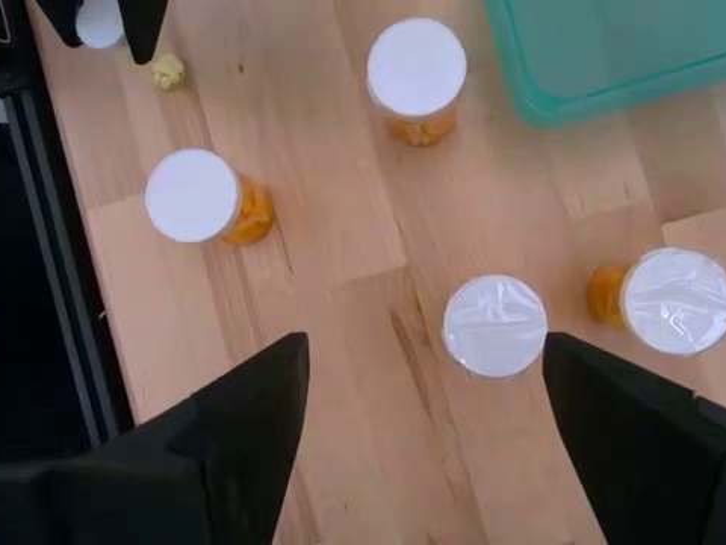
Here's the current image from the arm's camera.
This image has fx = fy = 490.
Camera-to-spot at pixel (403, 492) range in metres?
It's 0.275m away.
I'd like the distance from the camera to the small yellow crumb seen at (170, 68). Measure in metres.
About 0.301m from the camera.
Let me know the depth of the spot at pixel (527, 326). Measure in metres.
Close to 0.202m.
quick q: the spot at pixel (401, 385) under 0.6m from the cam? Yes or no?
yes
What's the camera depth reading for the spot at pixel (186, 359) in metres?
Maybe 0.298m.
